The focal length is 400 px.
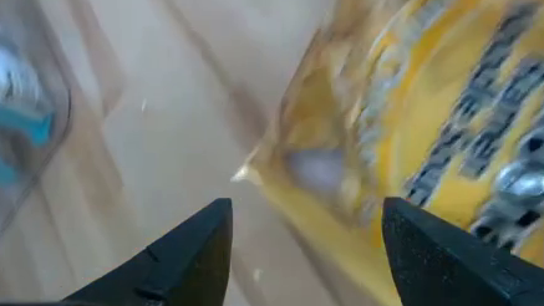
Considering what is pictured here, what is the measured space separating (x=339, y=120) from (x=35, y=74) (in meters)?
0.27

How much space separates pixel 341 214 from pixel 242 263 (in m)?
0.07

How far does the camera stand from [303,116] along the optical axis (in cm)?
18.0

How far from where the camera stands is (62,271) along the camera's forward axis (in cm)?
30.4

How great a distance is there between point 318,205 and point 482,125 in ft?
0.26

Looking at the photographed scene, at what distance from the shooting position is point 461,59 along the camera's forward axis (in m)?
0.12

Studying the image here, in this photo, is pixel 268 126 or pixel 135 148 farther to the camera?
pixel 135 148

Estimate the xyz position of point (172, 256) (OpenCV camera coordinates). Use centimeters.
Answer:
(-1.7, 1.8, 7.1)

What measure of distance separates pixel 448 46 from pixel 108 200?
23.2 centimetres

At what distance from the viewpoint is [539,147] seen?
0.359ft

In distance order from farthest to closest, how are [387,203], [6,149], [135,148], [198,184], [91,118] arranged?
[6,149] → [91,118] → [135,148] → [198,184] → [387,203]

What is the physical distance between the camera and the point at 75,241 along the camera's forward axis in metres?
0.30

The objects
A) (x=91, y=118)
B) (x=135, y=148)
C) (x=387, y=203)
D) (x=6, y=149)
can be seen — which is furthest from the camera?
(x=6, y=149)

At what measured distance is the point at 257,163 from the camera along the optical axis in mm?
202

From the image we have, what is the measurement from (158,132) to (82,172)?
8.6 cm

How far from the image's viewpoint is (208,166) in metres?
0.22

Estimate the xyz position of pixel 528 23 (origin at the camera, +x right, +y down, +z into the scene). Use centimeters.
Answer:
(7.2, -3.7, 11.1)

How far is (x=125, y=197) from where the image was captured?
0.26m

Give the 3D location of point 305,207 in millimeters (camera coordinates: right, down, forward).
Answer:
(15, 24, 182)

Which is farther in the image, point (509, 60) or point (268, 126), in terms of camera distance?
point (268, 126)

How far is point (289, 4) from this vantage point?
0.19 m

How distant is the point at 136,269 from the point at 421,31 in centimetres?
11.1

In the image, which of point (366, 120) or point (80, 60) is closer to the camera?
point (366, 120)
